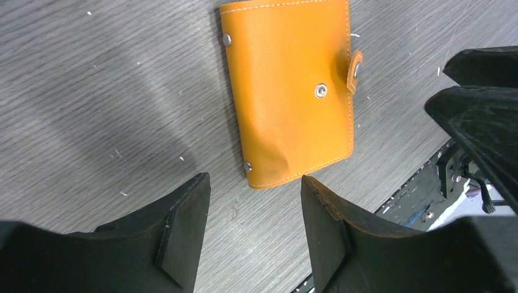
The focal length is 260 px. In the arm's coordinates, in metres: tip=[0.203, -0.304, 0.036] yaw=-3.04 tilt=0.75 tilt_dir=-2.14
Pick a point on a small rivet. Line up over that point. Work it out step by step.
Small rivet: pixel (321, 90)
Spot straight below the gripper: (235, 166)
Error right in the picture ≈ 0.049 m
Error up in the picture ≈ 0.047 m
Picture right, in the arm's axes = (cos(yaw), sin(yaw)) = (cos(-3.04), sin(-3.04)) = (-0.995, -0.101)
Picture up, in the arm's axes = (-sin(yaw), cos(yaw)) = (0.101, -0.995)
Move = error right * picture right + error up * picture up = 0.049 * (-0.995, -0.101) + 0.047 * (0.101, -0.995) = (-0.044, -0.052) m
New position = tip + move = (0.203, -0.304) + (-0.044, -0.052) = (0.159, -0.356) m
Length of the move = sqrt((-0.044)^2 + (-0.052)^2) = 0.068 m
Lined up to begin with (within 0.02 m)? 0.068 >= 0.02, so no
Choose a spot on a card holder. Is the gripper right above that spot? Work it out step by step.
Card holder: pixel (294, 64)
Spot straight below the gripper: (235, 166)
Error right in the picture ≈ 0.028 m
Error up in the picture ≈ 0.061 m
Picture right, in the arm's axes = (cos(yaw), sin(yaw)) = (cos(-3.04), sin(-3.04)) = (-0.995, -0.101)
Picture up, in the arm's axes = (-sin(yaw), cos(yaw)) = (0.101, -0.995)
Move = error right * picture right + error up * picture up = 0.028 * (-0.995, -0.101) + 0.061 * (0.101, -0.995) = (-0.022, -0.064) m
New position = tip + move = (0.203, -0.304) + (-0.022, -0.064) = (0.181, -0.368) m
Length of the move = sqrt((-0.022)^2 + (-0.064)^2) = 0.068 m
Lined up (within 0.02 m)? 0.068 >= 0.02, so no
